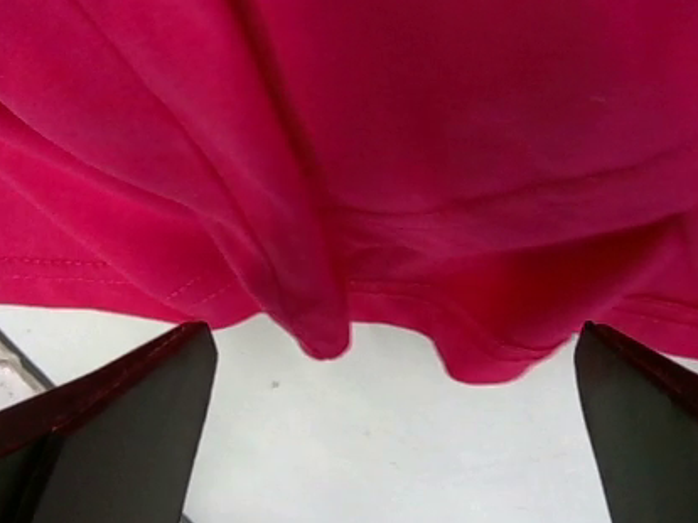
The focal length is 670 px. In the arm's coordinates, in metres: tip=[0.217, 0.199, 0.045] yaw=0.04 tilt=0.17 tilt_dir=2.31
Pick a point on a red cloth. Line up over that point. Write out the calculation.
Red cloth: at (488, 98)
Going straight down, the gripper lands at: (403, 257)
Error right in the picture ≈ 0.018 m
Error up in the picture ≈ 0.045 m
Picture right, in the arm's axes = (cos(yaw), sin(yaw)) = (cos(0.04), sin(0.04)) = (0.999, 0.040)
Picture up, in the arm's axes = (-sin(yaw), cos(yaw)) = (-0.040, 0.999)
Move = error right × picture right + error up × picture up = 0.018 × (0.999, 0.040) + 0.045 × (-0.040, 0.999) = (0.016, 0.046) m
New position = tip + move = (0.217, 0.199) + (0.016, 0.046) = (0.233, 0.245) m
Distance to move = √(0.016² + 0.046²) = 0.049 m
Lined up before moving (within 0.02 m)? 0.049 ≥ 0.02, so no
